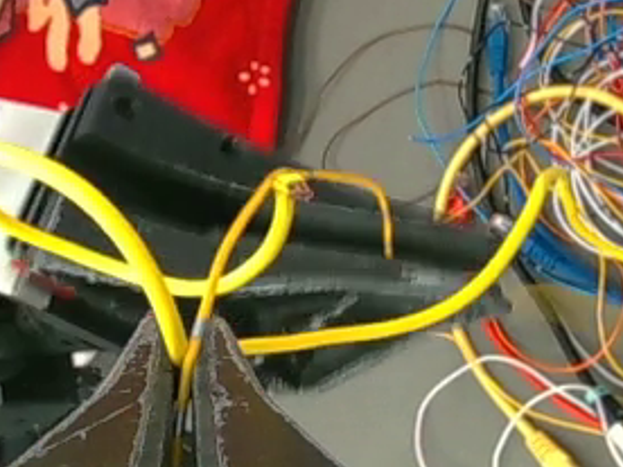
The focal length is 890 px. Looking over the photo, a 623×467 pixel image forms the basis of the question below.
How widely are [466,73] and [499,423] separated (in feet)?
0.681

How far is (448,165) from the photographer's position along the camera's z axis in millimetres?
557

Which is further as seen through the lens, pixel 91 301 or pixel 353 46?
pixel 353 46

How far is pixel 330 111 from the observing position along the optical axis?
0.618 metres

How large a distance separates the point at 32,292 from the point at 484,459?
348 mm

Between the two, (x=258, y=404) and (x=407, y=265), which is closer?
(x=258, y=404)

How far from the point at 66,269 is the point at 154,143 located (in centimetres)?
4.2

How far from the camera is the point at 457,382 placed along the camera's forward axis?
53.3 centimetres

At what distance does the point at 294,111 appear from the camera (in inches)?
25.12

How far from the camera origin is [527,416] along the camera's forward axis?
0.503 m

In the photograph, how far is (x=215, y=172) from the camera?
24.4 centimetres

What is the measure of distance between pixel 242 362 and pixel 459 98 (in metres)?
0.458

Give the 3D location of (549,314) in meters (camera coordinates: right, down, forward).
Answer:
(0.127, 0.044, 0.497)

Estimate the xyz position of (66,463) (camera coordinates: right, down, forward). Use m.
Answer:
(-0.023, 0.022, 0.083)

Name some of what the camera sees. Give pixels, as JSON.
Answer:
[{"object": "yellow cable", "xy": [118, 222]}]

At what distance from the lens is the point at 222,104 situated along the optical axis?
1.989 ft

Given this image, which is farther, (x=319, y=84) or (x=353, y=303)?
(x=319, y=84)

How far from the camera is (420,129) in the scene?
572mm
